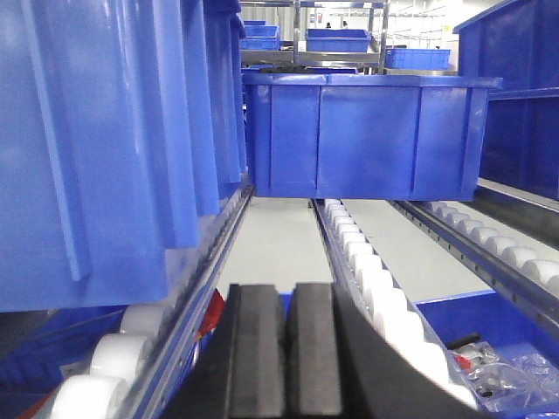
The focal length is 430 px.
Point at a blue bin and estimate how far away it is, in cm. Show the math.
Pixel: (336, 135)
Opposite edges: (369, 198), (372, 76)
Apparent size = sqrt((372 - 369)^2 + (198 - 76)^2) = 122 px
Real size: about 16.6 cm
Depth = focal length * real size / apparent size = 430 * 16.6 / 122 = 58.5 cm
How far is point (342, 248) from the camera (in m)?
0.466
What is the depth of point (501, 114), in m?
0.733
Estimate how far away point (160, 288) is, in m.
0.214
